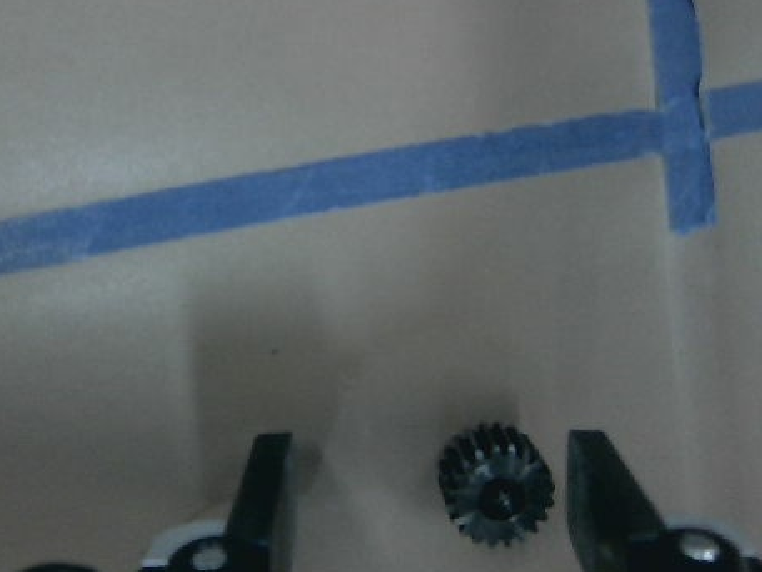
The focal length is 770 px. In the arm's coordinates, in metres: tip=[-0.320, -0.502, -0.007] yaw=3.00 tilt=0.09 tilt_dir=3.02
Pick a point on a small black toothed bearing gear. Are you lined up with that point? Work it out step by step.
Small black toothed bearing gear: pixel (497, 486)
Spot straight below the gripper: (429, 472)
Gap right in the image ≈ 0.012 m
Gap up in the image ≈ 0.001 m
Image right, in the arm's axes = (cos(yaw), sin(yaw)) = (cos(3.00), sin(3.00)) = (-0.990, 0.141)
Image up, in the arm's axes = (-sin(yaw), cos(yaw)) = (-0.141, -0.990)
Move = gap right × image right + gap up × image up = 0.012 × (-0.990, 0.141) + 0.001 × (-0.141, -0.990) = (-0.012, 0.001) m
Target = tip + move = (-0.320, -0.502) + (-0.012, 0.001) = (-0.332, -0.501) m
Length of the move = √((-0.012)² + 0.001²) = 0.012 m
Lined up (within 0.02 m)? 0.012 < 0.02, so yes
